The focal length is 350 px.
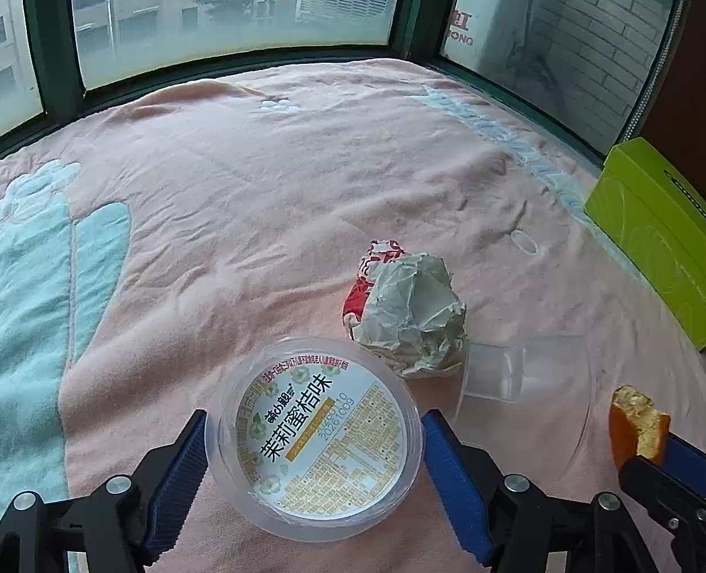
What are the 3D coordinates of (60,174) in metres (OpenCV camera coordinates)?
(-0.250, -0.109, 0.217)

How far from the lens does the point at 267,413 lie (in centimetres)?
10.8

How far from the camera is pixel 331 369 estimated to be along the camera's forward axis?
11.5cm

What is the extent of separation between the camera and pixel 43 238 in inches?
6.73

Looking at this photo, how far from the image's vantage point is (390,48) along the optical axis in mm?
591

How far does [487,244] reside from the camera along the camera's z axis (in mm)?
232

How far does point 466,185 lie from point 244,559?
0.956 ft

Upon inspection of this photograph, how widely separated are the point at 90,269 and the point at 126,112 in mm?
232

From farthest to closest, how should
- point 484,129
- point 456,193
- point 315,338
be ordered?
point 484,129 > point 456,193 > point 315,338

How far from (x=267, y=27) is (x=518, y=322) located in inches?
20.88

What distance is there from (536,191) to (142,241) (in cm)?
33.8

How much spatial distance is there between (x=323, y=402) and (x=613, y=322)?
23.3 centimetres

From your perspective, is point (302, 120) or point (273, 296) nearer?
point (273, 296)

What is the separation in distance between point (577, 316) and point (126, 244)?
295 millimetres

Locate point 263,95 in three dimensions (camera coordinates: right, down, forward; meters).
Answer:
(-0.093, -0.218, 0.344)

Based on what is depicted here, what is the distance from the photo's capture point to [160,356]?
0.138 m

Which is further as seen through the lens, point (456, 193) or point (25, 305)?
point (456, 193)

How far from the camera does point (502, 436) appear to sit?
5.67 inches

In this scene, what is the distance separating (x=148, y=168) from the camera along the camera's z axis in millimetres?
230

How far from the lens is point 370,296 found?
0.408ft

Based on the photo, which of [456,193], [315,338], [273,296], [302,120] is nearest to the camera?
[315,338]

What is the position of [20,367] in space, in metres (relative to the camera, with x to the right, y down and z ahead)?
(-0.168, 0.036, 0.115)

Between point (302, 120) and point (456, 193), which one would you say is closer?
point (456, 193)
